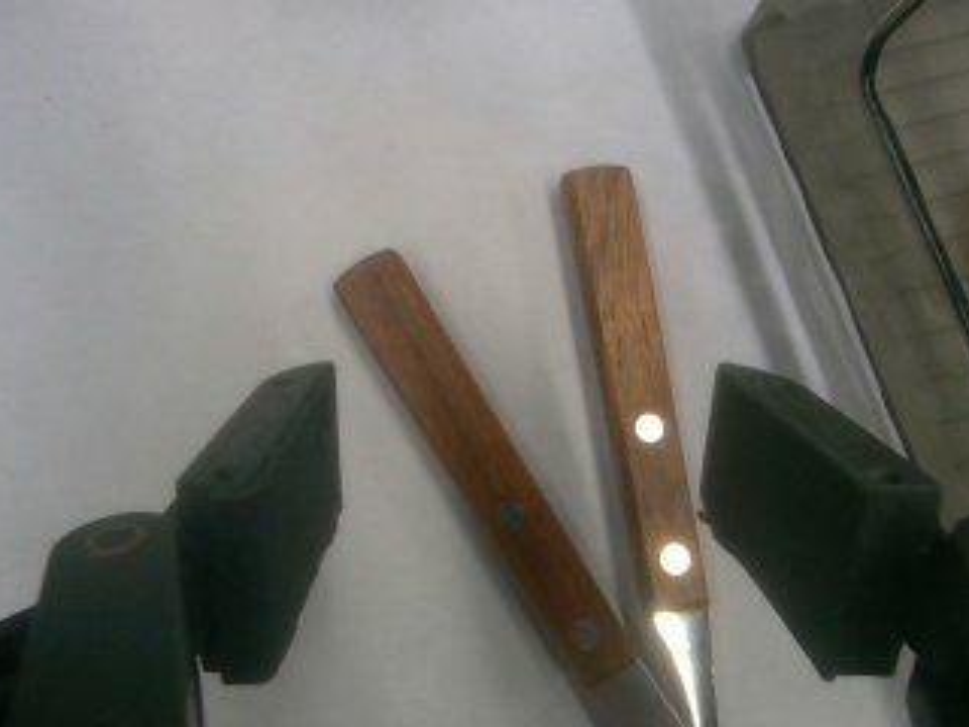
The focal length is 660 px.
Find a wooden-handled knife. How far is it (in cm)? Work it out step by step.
Location: (598, 195)
Edges: (612, 453), (680, 440)
Size in pixels = sqrt((680 - 612)**2 + (453 - 440)**2) = 69 px
Real size ~ 1.4 cm
Depth = focal length * real size / size in pixels = 660 * 1.4 / 69 = 13.4 cm
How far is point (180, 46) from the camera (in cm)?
15.8
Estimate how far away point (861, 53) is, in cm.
13.1
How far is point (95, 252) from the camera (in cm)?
14.7
